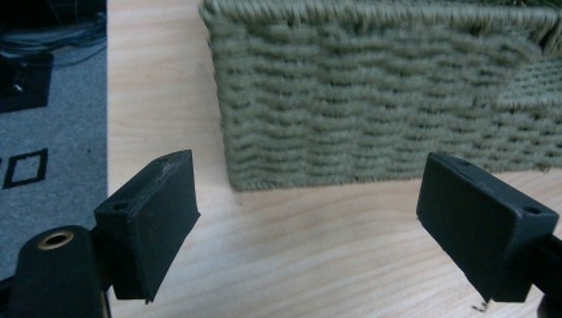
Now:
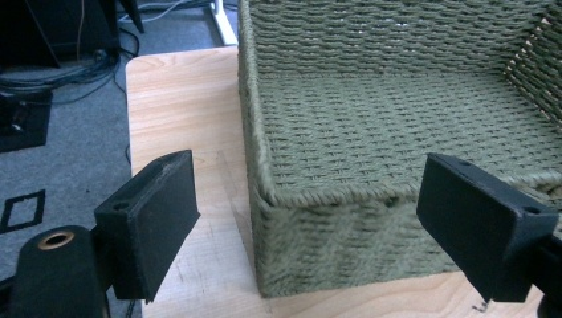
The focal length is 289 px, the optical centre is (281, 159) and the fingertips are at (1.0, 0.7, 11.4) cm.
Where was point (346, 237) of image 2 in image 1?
[312, 95]
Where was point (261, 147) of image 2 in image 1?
out of view
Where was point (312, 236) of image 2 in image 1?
[271, 85]
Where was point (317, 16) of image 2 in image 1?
out of view
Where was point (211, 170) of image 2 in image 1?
[191, 80]
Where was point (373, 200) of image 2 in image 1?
[332, 22]
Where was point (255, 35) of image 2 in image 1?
out of view
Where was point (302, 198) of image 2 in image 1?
[249, 6]
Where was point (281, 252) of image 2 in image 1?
[240, 109]
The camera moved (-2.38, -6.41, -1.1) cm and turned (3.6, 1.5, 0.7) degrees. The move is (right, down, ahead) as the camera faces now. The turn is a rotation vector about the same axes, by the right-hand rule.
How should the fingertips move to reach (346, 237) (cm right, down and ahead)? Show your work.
In image 1: (312, 95)
Lens distortion: small
Corrected for the turn = (312, 95) rotated by (-3.6, -1.5, -0.7) degrees = (303, 114)
Shift in y = 114 - 237 = -123 px
Pixels from centre = 114 - 159 = -45 px
Depth = (focal length * move down - pixels from centre * move ahead) / shift = (289 * (-6.41) - (-45) * (-1.1)) / (-123) = (-1852.49 - 49.5) / (-123) = -1901.99 / (-123) = 15.5 cm
Right of the camera = (x - centre x) * depth / focal length = (346 - 281) * 15.5 / 289 = 3.5 cm
Down from the camera = (y - centre y) * depth / focal length = (237 - 159) * 15.5 / 289 = 4.2 cm
Offset = (right, down, depth) - fingertips = (3.5, 4.2, 15.5) - (1.0, 0.7, 11.4) = (2.5, 3.5, 4.1) cm
Would closing now pinch that exact spot? no
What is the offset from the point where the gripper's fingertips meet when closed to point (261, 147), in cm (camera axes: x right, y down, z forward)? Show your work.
In image 1: out of view, so can't triangulate
Depth by eye ~ 13.1 cm
Right of the camera = (x - centre x) * depth / focal length = (261 - 281) * 13.1 / 289 = -0.9 cm
Down from the camera = (y - centre y) * depth / focal length = (147 - 159) * 13.1 / 289 = -0.5 cm
Offset = (right, down, depth) - fingertips = (-0.9, -0.5, 13.1) - (1.0, 0.7, 11.4) = (-1.9, -1.2, 1.7) cm
Would closing now pinch that exact spot? no
